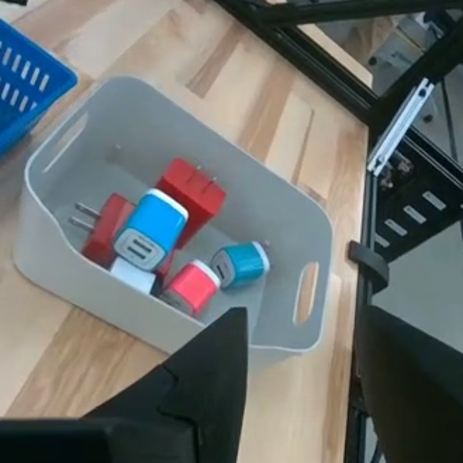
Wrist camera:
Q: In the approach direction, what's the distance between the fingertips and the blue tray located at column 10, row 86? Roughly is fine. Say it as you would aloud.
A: Two hundred forty-seven millimetres.
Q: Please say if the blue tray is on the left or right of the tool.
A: Left.
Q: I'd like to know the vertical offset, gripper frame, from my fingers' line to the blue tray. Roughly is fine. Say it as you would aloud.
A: Up fifty-three millimetres.
